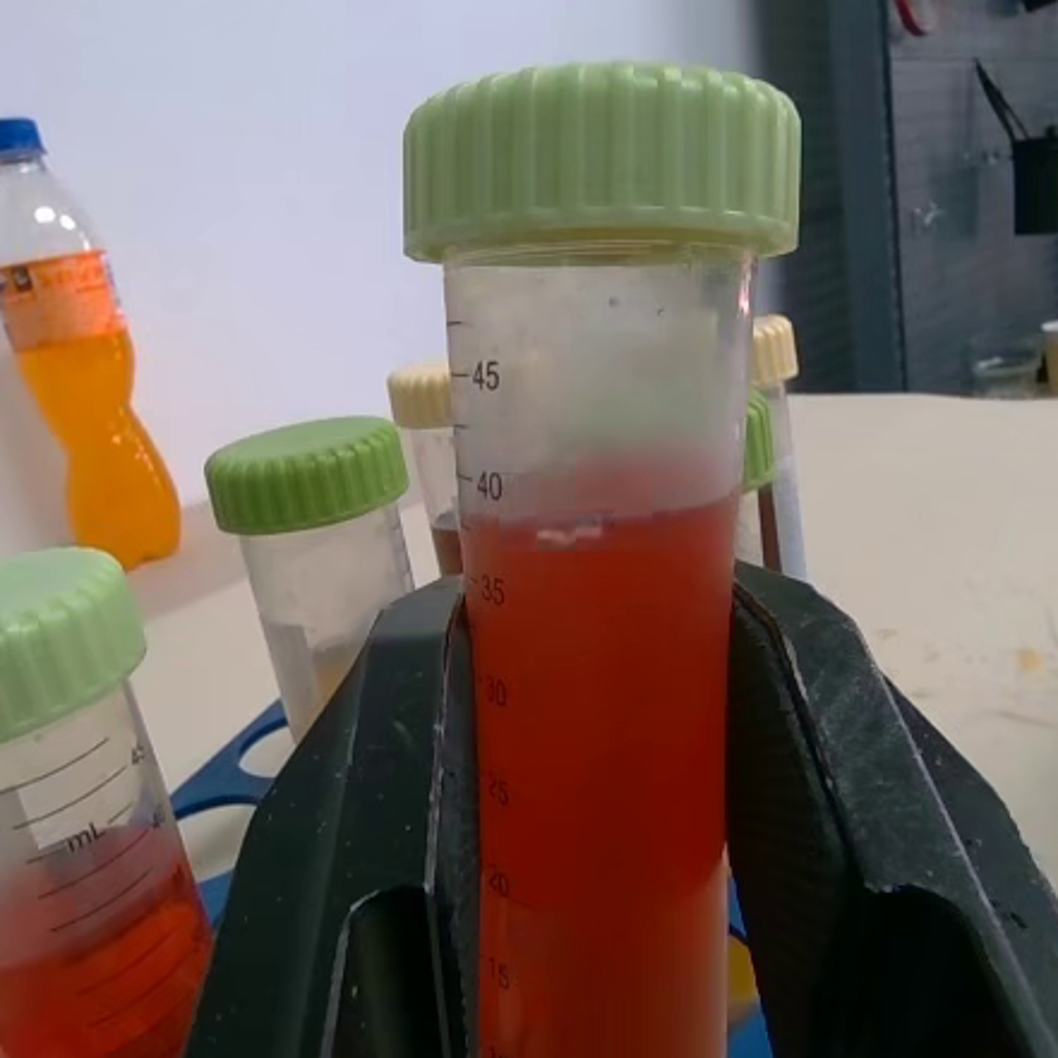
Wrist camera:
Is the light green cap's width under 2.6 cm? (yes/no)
yes
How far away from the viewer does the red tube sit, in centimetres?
8 cm
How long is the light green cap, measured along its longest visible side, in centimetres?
3 cm
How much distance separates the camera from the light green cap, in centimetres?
7 cm
